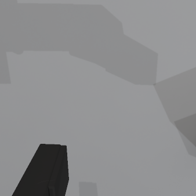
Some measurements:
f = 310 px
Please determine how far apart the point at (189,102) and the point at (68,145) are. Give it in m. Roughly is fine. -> 0.07 m
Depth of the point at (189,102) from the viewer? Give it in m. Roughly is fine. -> 0.16 m
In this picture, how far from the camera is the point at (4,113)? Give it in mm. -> 167 mm
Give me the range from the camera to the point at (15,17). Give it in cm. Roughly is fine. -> 14 cm
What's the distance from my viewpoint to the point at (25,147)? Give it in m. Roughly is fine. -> 0.18 m
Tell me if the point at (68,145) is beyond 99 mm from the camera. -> yes
